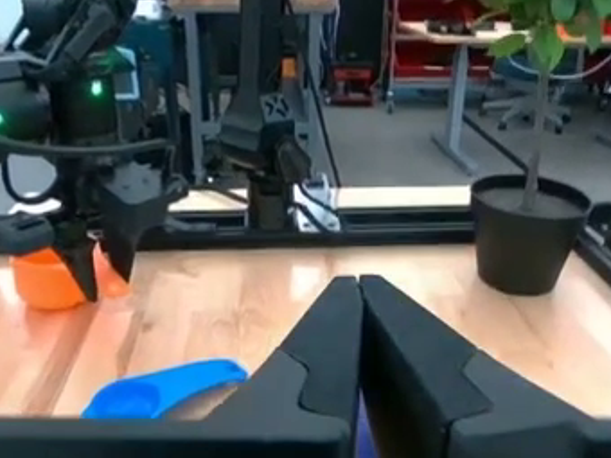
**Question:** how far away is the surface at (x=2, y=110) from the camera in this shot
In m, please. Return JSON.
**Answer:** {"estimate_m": 0.405}

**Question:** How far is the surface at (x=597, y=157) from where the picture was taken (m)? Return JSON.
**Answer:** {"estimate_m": 3.329}

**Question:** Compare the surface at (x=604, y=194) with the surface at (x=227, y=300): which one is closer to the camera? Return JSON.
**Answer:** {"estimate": "surface at (x=227, y=300)"}

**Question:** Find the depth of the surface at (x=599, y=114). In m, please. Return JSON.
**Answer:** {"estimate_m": 4.069}

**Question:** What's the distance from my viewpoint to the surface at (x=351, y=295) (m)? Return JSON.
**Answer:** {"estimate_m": 0.096}

